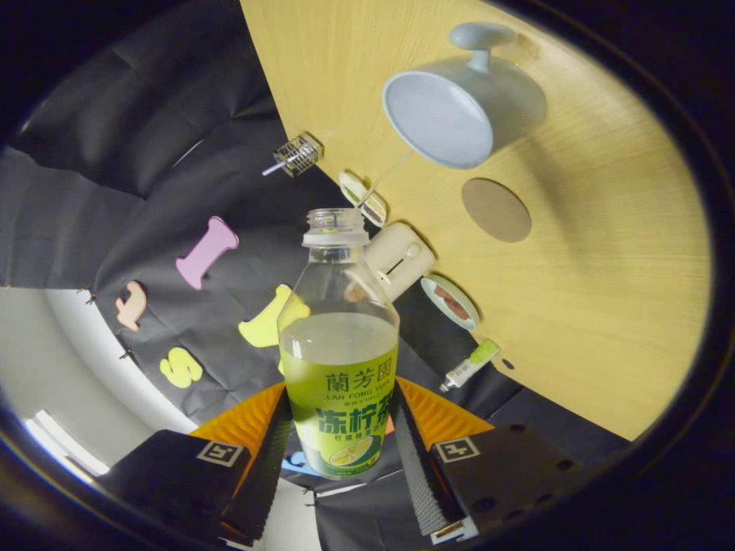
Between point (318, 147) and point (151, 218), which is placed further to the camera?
point (151, 218)

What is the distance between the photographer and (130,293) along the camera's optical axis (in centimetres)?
70.8

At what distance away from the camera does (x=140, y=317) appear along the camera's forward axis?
2.409 feet

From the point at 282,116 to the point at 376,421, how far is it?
0.772 meters

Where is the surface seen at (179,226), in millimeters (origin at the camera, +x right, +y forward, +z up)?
(-698, 729, 218)

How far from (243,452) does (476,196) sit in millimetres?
384

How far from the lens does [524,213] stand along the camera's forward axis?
259mm

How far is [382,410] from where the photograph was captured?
115 mm

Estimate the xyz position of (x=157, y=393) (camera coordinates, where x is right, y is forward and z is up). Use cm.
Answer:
(-117.0, 87.0, -78.3)

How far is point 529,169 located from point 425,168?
0.191 meters

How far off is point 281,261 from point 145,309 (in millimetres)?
686

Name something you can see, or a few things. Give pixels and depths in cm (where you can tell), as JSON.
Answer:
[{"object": "table", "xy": [608, 305]}, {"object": "bottle", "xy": [338, 344], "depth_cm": 10.1}, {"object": "cup", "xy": [462, 111]}]

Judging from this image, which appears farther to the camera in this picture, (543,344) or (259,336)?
(259,336)

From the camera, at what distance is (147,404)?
89.8 cm

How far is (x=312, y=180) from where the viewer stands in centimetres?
75.7

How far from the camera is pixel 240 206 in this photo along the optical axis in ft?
2.447

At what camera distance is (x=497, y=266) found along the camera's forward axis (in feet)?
1.400
